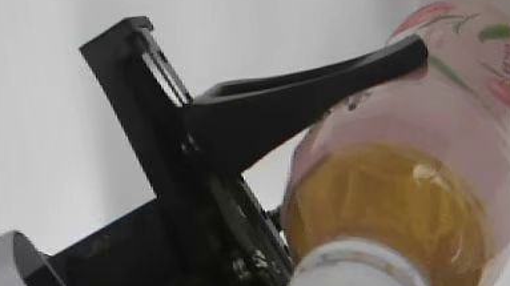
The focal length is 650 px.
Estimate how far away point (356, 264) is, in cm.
12.1
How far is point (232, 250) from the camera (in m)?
0.201
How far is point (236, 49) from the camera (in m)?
0.387
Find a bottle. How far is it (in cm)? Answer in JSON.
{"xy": [405, 205], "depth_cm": 13.8}
